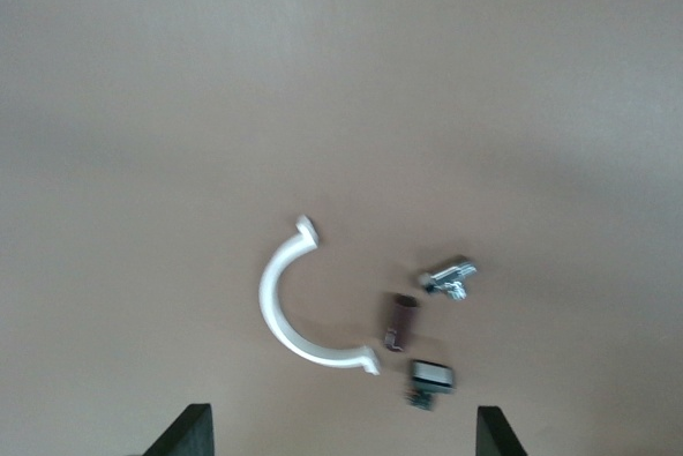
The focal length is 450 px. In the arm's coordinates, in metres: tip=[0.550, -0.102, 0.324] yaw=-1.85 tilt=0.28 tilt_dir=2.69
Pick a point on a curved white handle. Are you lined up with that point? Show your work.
Curved white handle: at (298, 245)
Where the gripper would land: (377, 208)
Gap right in the picture ≈ -0.086 m
Gap up in the picture ≈ -0.037 m
Picture right, in the arm's axes = (cos(yaw), sin(yaw)) = (cos(-1.85), sin(-1.85)) = (-0.276, -0.961)
Picture up, in the arm's axes = (-sin(yaw), cos(yaw)) = (0.961, -0.276)
Move = gap right × picture right + gap up × picture up = -0.086 × (-0.276, -0.961) + (-0.037) × (0.961, -0.276) = (-0.012, 0.093) m
Goal = tip + move = (0.550, -0.102) + (-0.012, 0.093) = (0.538, -0.009) m
Length of the move = √((-0.012)² + 0.093²) = 0.094 m
Lined up (within 0.02 m)? 0.094 ≥ 0.02, so no
